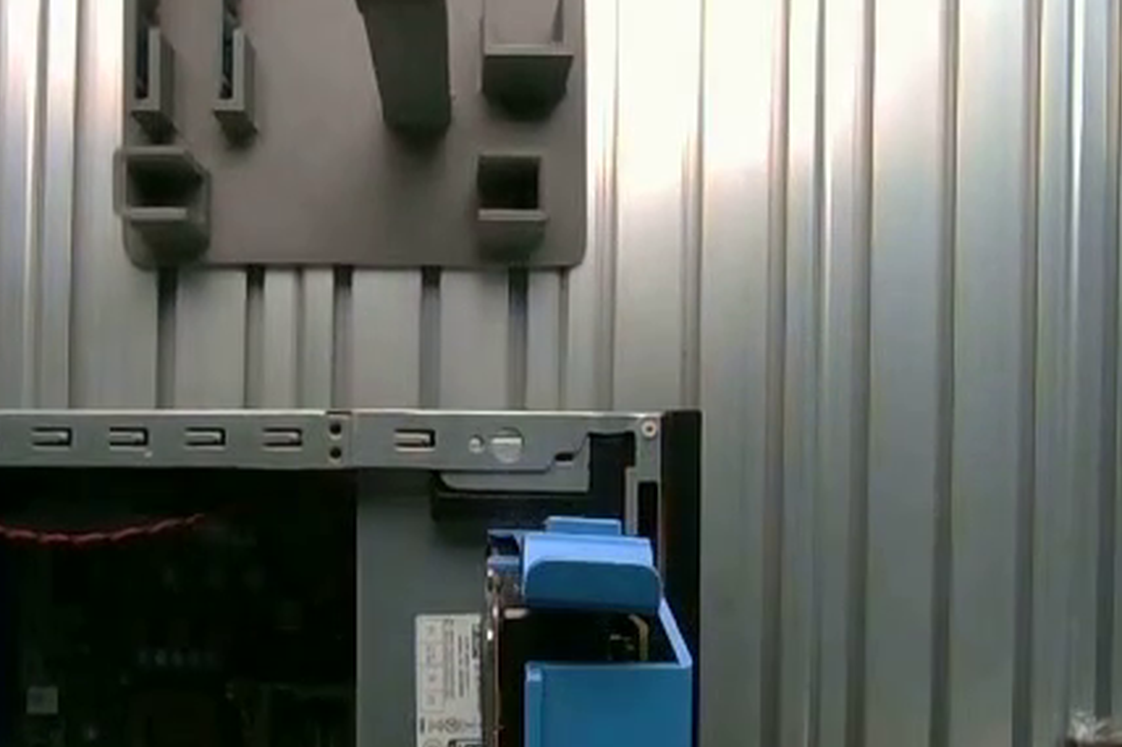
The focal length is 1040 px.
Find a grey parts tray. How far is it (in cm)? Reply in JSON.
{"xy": [418, 40], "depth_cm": 36.8}
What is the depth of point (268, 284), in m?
0.470
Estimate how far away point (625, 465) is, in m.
0.307
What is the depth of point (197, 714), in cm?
44.9
